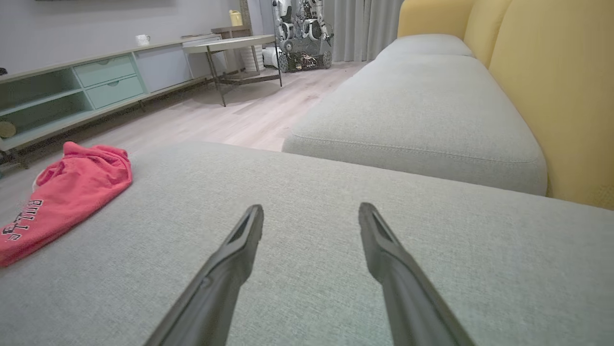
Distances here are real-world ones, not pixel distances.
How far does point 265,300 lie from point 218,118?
1848mm

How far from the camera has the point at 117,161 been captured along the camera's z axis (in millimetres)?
381

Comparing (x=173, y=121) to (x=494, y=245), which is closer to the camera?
(x=494, y=245)

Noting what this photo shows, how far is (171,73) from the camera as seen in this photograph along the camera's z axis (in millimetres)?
2137

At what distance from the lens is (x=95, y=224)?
0.968ft

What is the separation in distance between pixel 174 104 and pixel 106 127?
62.1cm

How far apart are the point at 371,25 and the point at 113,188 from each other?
3.71 meters

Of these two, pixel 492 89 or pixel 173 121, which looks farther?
pixel 173 121

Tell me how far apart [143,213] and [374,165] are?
41.6 cm

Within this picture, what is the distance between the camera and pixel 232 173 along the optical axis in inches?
14.44

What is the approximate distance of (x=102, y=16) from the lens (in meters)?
1.81

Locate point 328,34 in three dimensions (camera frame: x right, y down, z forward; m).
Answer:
(0.274, -2.019, 2.994)

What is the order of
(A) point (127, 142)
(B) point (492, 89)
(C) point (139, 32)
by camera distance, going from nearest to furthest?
(B) point (492, 89) < (A) point (127, 142) < (C) point (139, 32)

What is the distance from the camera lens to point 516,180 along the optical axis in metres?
0.42

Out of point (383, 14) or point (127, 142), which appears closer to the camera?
point (127, 142)

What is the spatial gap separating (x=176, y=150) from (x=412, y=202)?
0.46 m

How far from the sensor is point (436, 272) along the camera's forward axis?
0.632 ft

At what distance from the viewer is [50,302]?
0.21m

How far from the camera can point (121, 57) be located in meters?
1.75

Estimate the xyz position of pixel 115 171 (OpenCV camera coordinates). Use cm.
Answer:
(-30.0, -3.2, 36.4)

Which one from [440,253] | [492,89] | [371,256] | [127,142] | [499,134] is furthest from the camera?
[127,142]

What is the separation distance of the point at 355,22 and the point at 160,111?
271.8cm

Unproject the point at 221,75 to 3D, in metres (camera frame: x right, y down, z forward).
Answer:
(-1.000, -1.355, 2.728)
